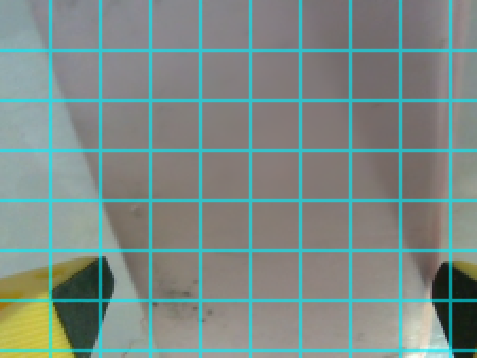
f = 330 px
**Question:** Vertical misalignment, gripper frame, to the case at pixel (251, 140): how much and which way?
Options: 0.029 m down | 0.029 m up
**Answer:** 0.029 m up

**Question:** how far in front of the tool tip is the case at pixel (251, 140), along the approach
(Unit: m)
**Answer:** 0.029 m.

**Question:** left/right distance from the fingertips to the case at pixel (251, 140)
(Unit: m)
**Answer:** 0.006 m to the left.

